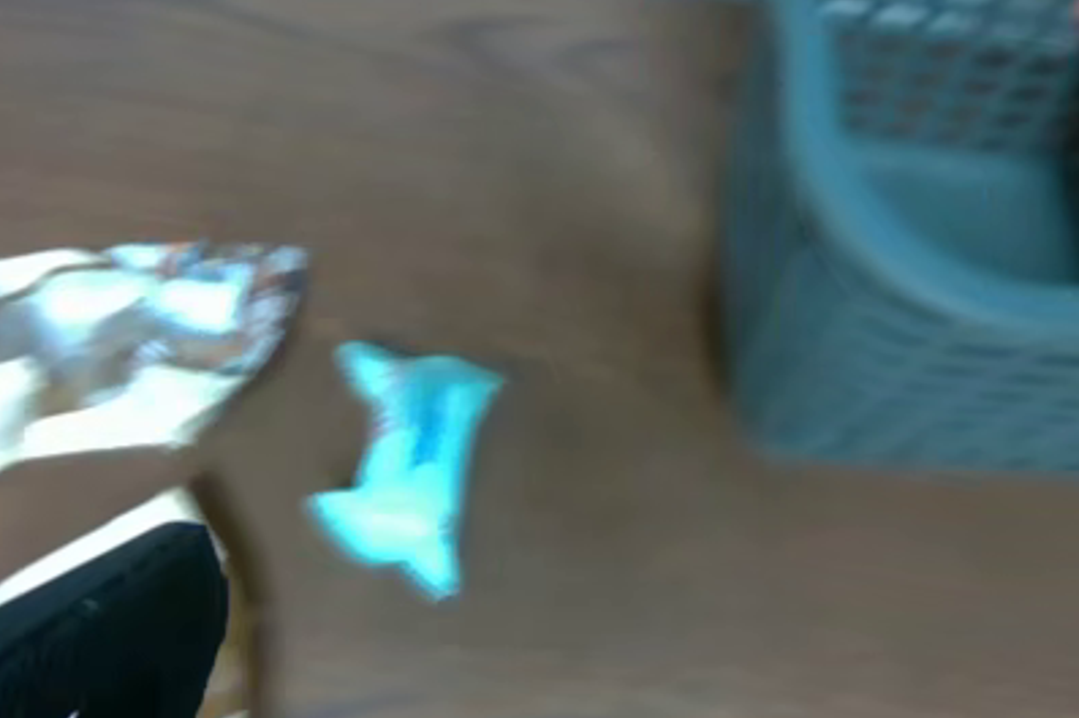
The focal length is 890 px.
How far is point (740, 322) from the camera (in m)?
0.48
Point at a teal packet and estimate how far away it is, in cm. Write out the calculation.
Location: (390, 520)
Edge pixels: (376, 567), (420, 357)
Span in the image = sqrt((420 - 376)**2 + (567 - 357)**2) = 215 px
Real span ~ 10.9 cm
Distance = focal length * real span / span in the image = 890 * 10.9 / 215 = 45.1 cm
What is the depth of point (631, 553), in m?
0.48
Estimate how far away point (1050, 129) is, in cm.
60.6
